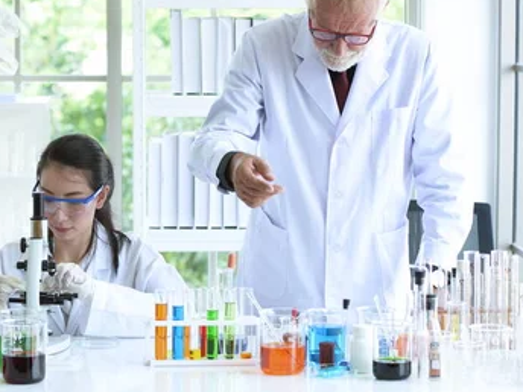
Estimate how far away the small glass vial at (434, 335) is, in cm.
276.8
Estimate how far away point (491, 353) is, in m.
2.827
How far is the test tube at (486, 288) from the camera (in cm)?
301.8
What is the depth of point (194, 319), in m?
2.875
